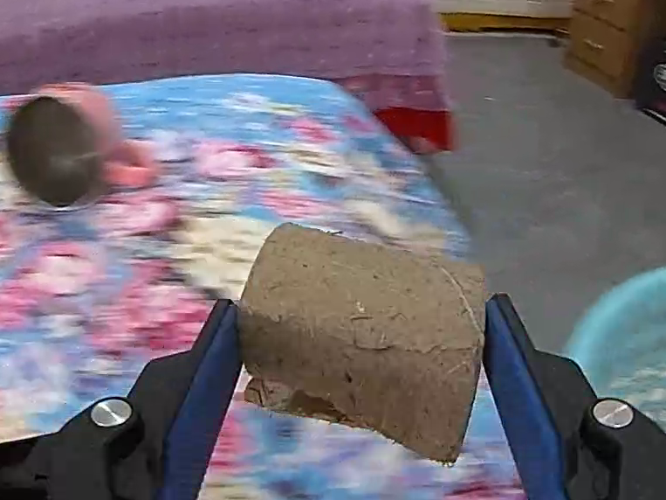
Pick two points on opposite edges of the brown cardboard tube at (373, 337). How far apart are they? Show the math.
Physical span: about 5.5 cm
Endpoints: (241, 296), (480, 371)
Span in the image = sqrt((480 - 241)^2 + (371 - 296)^2) = 250 px
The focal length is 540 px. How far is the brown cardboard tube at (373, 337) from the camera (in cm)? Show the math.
Distance from the camera = focal length * physical span / span in the image = 540 * 5.5 / 250 = 11.9 cm
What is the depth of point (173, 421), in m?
0.074
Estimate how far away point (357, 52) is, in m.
1.045
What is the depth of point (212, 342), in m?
0.099
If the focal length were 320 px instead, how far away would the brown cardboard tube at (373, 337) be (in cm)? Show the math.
Distance from the camera = focal length * physical span / span in the image = 320 * 5.5 / 250 = 7.0 cm
